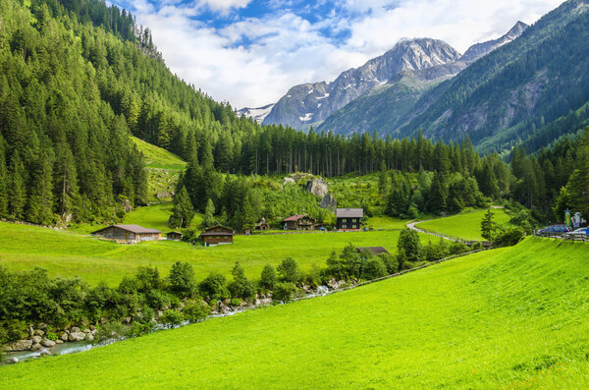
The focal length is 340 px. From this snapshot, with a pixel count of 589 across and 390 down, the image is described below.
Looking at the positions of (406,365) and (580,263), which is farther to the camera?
(580,263)

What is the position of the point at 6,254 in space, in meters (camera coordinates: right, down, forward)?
(-51.33, 10.67, 60.50)

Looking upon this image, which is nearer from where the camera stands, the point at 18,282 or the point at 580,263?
the point at 580,263

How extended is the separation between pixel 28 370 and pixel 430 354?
117ft

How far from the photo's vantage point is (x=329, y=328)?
112 ft

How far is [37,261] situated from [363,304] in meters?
56.0

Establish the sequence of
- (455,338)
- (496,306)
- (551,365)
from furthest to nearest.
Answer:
(496,306)
(455,338)
(551,365)

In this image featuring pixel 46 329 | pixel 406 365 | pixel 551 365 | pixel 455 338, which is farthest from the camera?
pixel 46 329

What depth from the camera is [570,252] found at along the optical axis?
30.7m

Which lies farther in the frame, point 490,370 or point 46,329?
point 46,329

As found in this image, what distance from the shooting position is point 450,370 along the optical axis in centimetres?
1695

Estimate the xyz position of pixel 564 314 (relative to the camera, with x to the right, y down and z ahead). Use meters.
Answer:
(16.30, 7.22, 20.47)

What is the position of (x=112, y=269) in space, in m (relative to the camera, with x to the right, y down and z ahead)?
(-33.14, 13.58, 61.81)

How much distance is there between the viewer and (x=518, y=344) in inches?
722

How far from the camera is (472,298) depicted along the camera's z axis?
33.5 meters

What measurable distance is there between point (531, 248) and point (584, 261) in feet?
45.3

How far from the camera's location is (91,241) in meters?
78.5

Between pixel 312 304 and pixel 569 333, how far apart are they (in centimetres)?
3601

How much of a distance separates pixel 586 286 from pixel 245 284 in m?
48.2

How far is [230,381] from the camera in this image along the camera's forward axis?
22.9m

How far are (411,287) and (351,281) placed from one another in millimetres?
25026

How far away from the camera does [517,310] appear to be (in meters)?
25.1

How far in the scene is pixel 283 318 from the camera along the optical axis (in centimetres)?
4266
